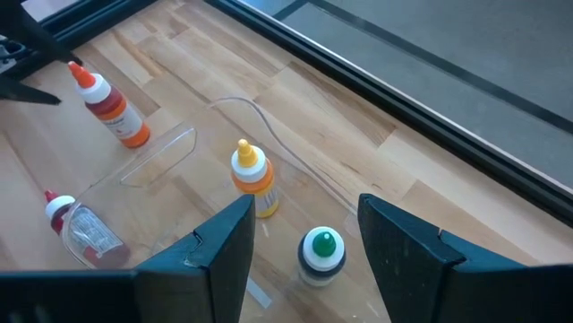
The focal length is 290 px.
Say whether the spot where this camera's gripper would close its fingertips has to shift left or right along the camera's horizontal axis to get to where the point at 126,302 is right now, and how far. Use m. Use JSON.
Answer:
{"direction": "left", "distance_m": 0.029}

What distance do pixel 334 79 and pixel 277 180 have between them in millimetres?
164

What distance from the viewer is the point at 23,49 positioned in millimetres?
420

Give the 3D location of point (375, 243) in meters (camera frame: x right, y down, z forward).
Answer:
(0.029, 0.026, 0.092)

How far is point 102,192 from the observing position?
32.9 cm

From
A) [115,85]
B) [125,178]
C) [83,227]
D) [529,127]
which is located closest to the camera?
[83,227]

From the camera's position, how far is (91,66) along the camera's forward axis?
43.0 centimetres

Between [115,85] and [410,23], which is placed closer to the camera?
[115,85]

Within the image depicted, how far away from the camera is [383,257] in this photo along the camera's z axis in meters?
0.09

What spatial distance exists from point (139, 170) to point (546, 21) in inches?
91.33

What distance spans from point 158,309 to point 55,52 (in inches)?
13.37

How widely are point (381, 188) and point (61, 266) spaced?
0.34 m

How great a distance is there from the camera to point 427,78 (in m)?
1.51

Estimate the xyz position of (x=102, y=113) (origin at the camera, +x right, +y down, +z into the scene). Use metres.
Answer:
(-0.186, -0.049, 0.294)

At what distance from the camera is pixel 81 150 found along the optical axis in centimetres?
35.8

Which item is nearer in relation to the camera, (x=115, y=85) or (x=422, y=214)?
(x=422, y=214)

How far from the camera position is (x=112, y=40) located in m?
0.46

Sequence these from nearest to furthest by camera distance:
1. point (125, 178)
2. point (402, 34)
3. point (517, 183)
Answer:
point (517, 183), point (125, 178), point (402, 34)

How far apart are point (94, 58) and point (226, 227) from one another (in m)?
0.48

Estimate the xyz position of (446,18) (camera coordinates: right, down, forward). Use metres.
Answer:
(0.969, -0.859, 1.735)

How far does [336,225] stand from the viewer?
0.981 feet

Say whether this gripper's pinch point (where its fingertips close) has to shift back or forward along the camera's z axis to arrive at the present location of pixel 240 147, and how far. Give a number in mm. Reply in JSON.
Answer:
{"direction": "forward", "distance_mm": 107}

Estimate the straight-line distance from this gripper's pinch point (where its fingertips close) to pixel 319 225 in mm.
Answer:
198

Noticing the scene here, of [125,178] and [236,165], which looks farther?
[125,178]

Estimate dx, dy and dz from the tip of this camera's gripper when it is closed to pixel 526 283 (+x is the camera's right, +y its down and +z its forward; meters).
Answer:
(0.025, -0.001, -0.067)

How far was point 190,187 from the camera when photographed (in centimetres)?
32.8

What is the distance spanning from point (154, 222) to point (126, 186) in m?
0.06
